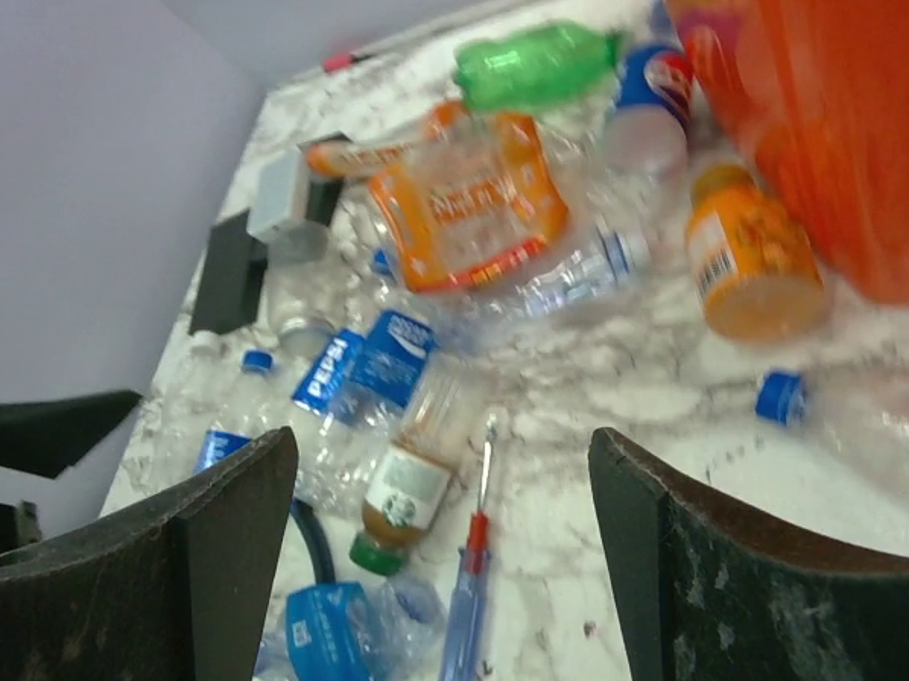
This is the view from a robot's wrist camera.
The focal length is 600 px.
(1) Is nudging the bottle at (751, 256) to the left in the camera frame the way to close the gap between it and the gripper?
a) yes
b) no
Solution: a
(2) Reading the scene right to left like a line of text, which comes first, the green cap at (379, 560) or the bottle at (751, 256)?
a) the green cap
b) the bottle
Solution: b
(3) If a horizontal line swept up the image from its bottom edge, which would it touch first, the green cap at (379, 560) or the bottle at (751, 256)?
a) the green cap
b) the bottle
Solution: a
